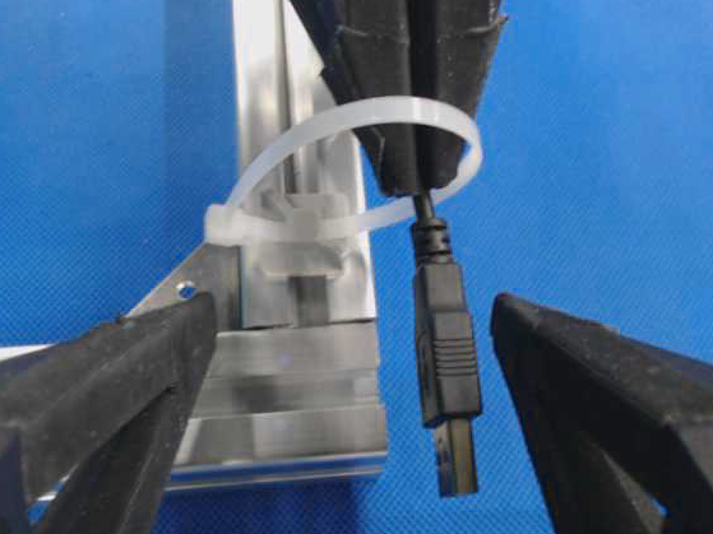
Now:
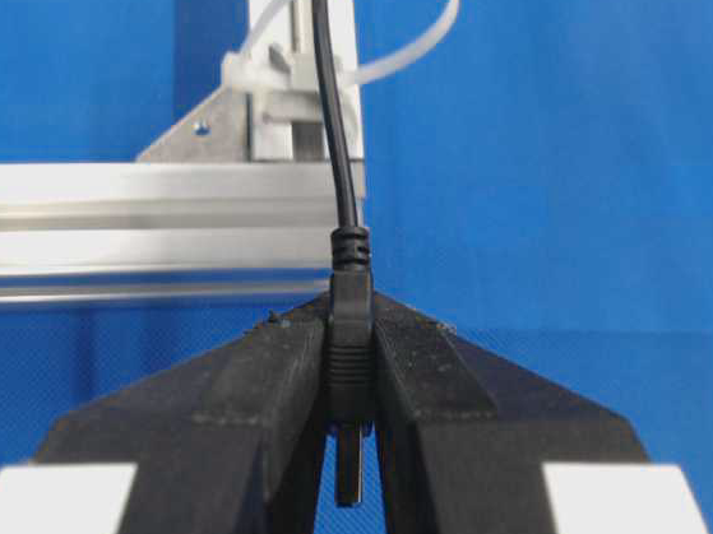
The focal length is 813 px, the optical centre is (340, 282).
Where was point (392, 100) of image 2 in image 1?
hidden
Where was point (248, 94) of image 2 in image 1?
[237, 249]
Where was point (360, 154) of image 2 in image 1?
[372, 313]
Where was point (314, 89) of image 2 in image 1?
[315, 239]
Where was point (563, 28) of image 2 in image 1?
[603, 132]
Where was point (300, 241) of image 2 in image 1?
[304, 426]
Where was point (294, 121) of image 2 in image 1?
[293, 277]
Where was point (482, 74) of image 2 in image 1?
[514, 192]
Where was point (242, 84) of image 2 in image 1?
[230, 237]
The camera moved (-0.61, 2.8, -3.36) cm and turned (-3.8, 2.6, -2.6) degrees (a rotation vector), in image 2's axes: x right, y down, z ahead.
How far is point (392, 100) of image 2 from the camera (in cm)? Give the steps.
Same point in image 1: hidden, so can't triangulate
Depth by eye: about 24.9 cm
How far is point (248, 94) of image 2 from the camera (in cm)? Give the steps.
Same point in image 1: (237, 249)
Lens distortion: small
Corrected for the turn = (237, 249) rotated by (3.8, -2.6, 2.6) degrees = (202, 189)
Disparity in y = 189 - 94 = 95 px
Pixels from centre = 189 - 282 = -93 px
Depth = (focal length * move down - pixels from centre * move ahead) / disparity = (813 * 2.8 - (-93) * (-3.36)) / 95 = (2276.4 - 312.48) / 95 = 1963.92 / 95 = 20.7 cm
